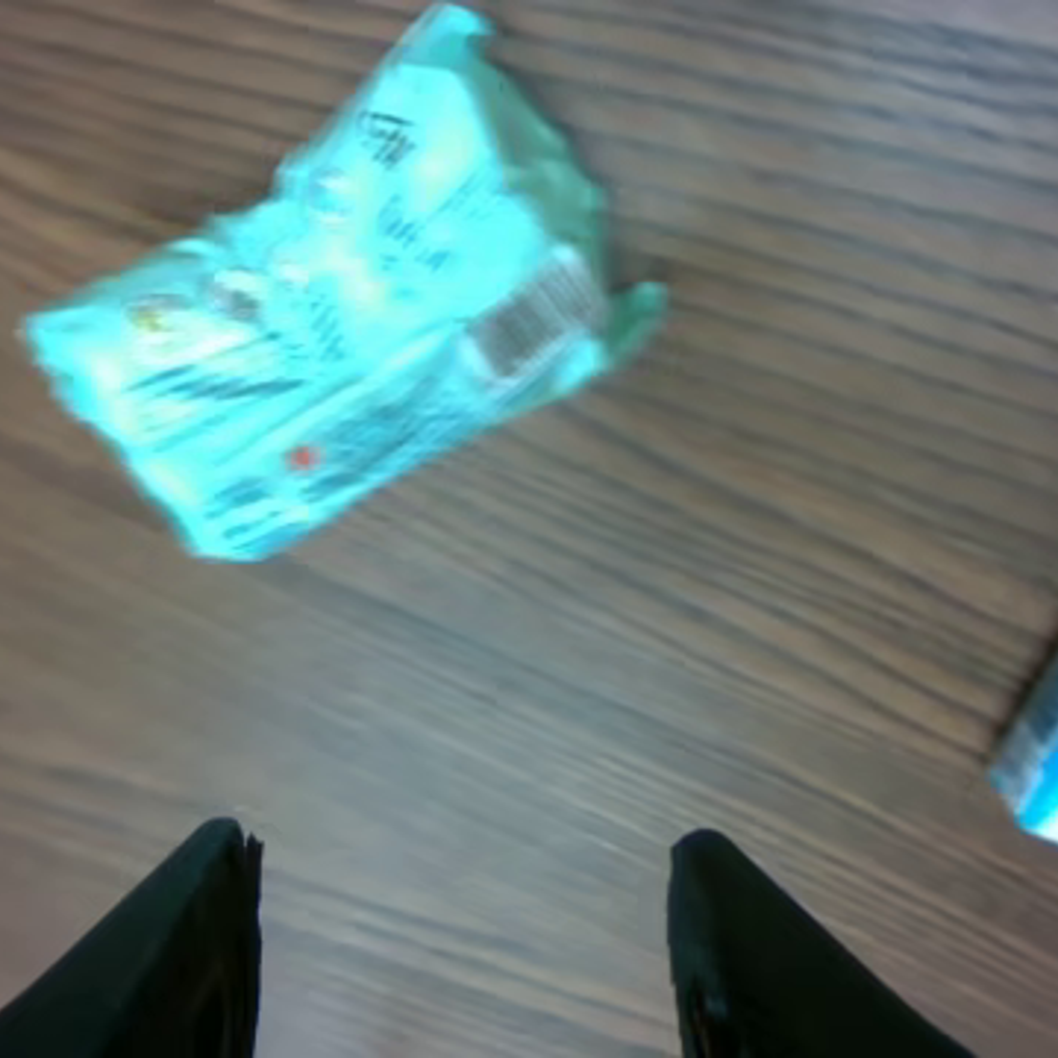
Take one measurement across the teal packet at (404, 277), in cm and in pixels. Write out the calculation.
Actual span ≈ 11.0 cm
Edge pixels: (142, 480), (568, 152)
Span in pixels = √((568 − 142)² + (480 − 152)²) = 538 px
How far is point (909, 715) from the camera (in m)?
0.228
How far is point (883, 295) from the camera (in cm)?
19.5
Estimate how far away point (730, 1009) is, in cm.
7.4
